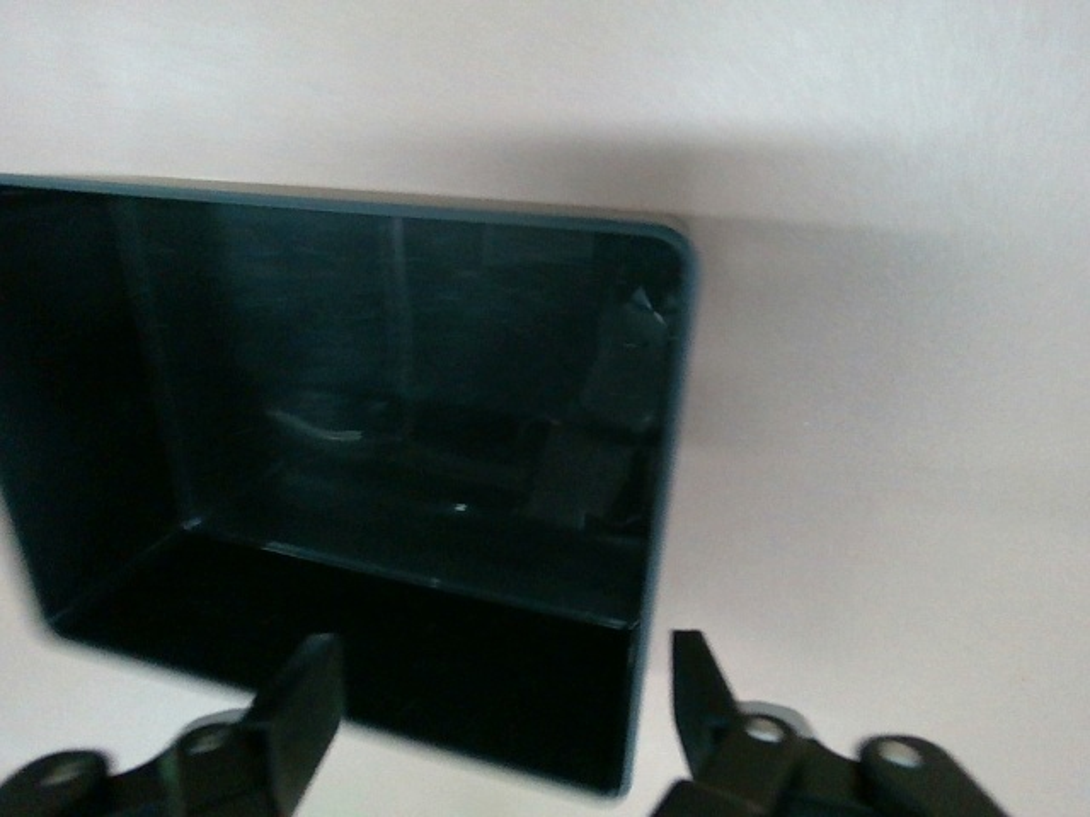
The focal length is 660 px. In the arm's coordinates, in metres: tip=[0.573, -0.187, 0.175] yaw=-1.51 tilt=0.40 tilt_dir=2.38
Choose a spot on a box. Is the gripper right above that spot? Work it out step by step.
Box: pixel (341, 426)
Where the gripper would land: (629, 406)
Gap right in the image ≈ -0.163 m
Gap up in the image ≈ -0.030 m
Image right, in the arm's axes = (cos(yaw), sin(yaw)) = (cos(-1.51), sin(-1.51)) = (0.061, -0.998)
Image up, in the arm's axes = (-sin(yaw), cos(yaw)) = (0.998, 0.061)
Move = gap right × image right + gap up × image up = -0.163 × (0.061, -0.998) + (-0.030) × (0.998, 0.061) = (-0.040, 0.161) m
Target = tip + move = (0.573, -0.187) + (-0.040, 0.161) = (0.533, -0.026) m
Distance to move = √((-0.040)² + 0.161²) = 0.166 m
Lined up (within 0.02 m)? 0.166 ≥ 0.02, so no
